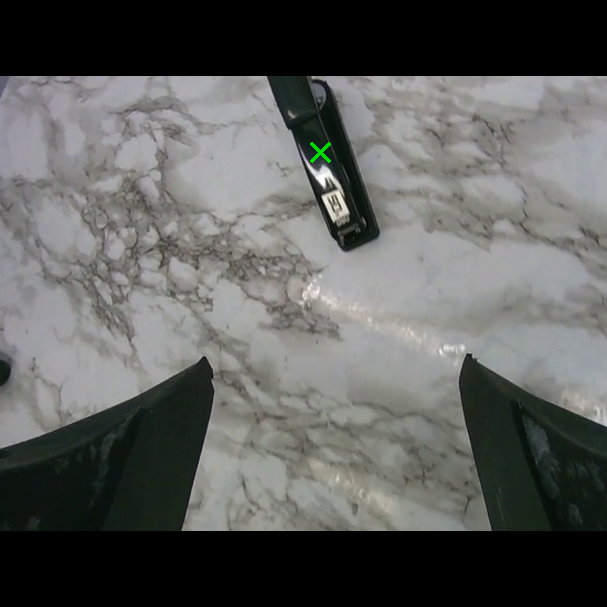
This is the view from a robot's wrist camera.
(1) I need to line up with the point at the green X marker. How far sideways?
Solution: left: 0.015 meters
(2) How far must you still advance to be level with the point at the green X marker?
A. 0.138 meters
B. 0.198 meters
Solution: B. 0.198 meters
